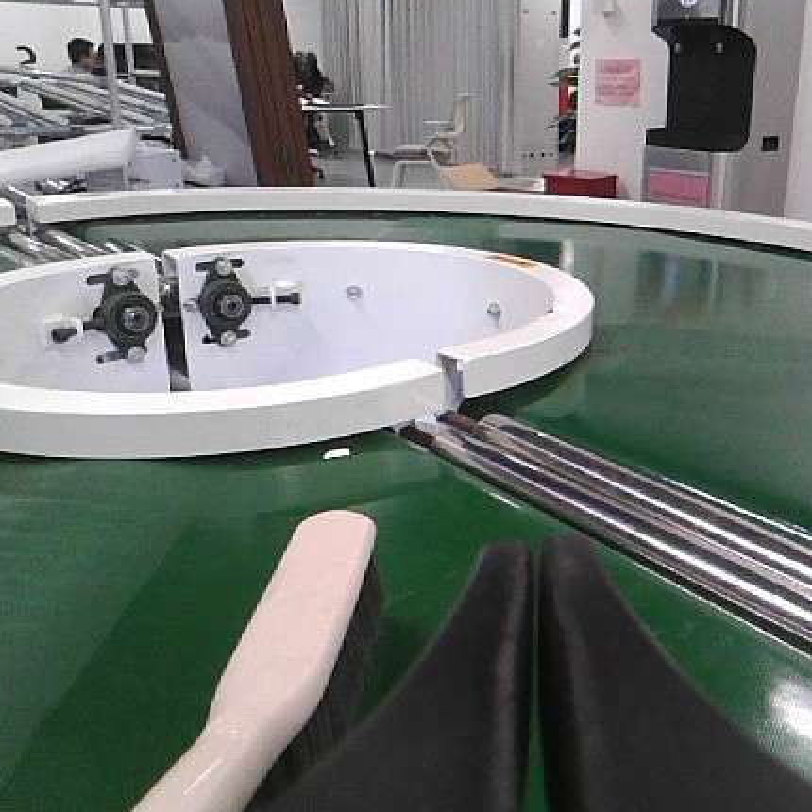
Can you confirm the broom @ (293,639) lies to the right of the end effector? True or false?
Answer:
false
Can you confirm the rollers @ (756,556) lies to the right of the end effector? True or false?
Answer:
true
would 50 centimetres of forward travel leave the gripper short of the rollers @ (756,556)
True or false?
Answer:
false
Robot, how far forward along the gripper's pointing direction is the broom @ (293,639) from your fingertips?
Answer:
That'd be 17.1 centimetres.
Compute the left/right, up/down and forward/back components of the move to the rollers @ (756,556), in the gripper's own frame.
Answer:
It's 12.8 centimetres right, 20.7 centimetres down and 33.6 centimetres forward in the gripper's frame.
